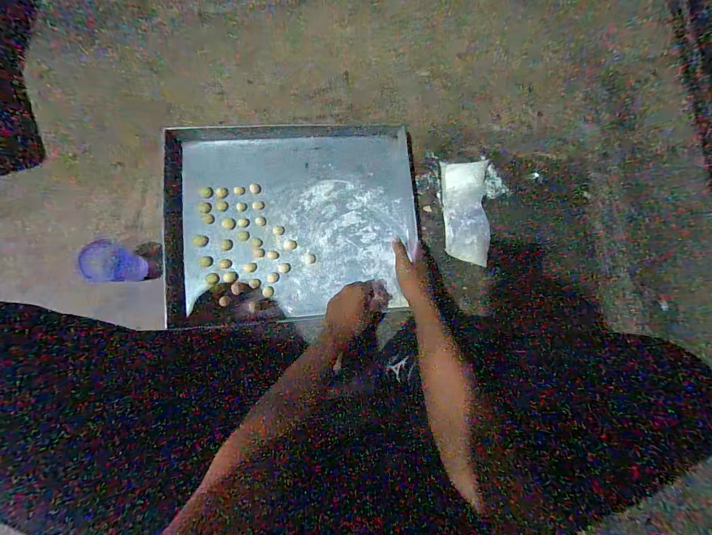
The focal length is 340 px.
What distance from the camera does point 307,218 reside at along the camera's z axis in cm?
74.2

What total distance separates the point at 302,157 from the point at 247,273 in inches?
11.02

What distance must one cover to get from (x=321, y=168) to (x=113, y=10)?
1.619 ft

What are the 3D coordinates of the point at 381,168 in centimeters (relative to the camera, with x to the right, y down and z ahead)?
(5.7, -22.4, 76.0)

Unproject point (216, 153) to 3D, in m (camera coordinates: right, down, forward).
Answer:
(-0.303, -0.249, 0.734)

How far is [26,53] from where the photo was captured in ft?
1.971

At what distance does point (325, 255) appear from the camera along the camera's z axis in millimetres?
743

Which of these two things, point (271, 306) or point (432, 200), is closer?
point (271, 306)

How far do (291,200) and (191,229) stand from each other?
0.215 metres

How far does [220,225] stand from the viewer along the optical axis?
718 mm

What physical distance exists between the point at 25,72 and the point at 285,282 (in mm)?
602

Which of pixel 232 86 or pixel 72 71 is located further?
pixel 232 86

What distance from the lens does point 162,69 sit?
2.370ft

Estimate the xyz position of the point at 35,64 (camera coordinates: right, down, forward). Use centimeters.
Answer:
(-58.1, -36.7, 61.0)

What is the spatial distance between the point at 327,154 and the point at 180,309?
0.449m

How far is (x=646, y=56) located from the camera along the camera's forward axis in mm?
477

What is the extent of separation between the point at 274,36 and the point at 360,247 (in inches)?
20.62

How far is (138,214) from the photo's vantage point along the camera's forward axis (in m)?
0.732

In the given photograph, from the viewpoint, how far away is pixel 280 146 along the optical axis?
0.747 m

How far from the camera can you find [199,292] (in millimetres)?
684

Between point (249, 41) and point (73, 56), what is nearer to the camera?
point (73, 56)
